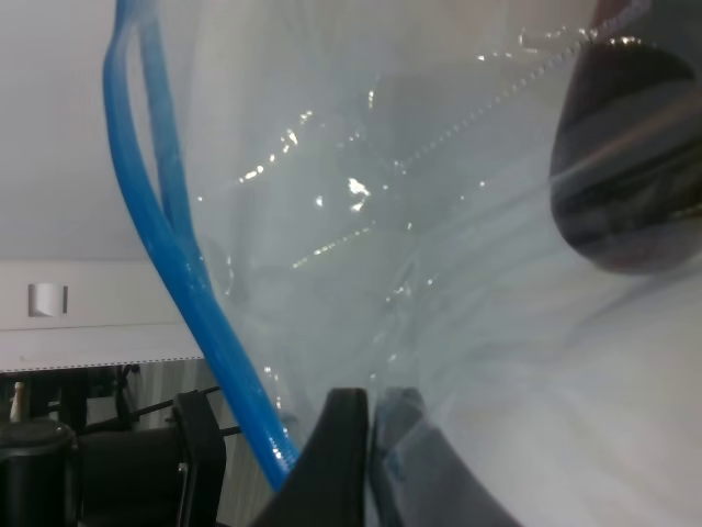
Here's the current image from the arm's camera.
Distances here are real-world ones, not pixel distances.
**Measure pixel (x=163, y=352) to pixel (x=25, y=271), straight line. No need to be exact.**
37cm.

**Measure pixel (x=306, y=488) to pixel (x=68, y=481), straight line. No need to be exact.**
56cm.

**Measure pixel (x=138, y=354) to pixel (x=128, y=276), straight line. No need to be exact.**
21cm.

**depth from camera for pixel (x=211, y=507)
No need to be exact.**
62cm.

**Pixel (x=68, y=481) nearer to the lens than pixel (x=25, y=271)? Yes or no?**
Yes.

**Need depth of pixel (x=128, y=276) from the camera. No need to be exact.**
153cm.

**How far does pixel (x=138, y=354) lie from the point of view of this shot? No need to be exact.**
162cm.

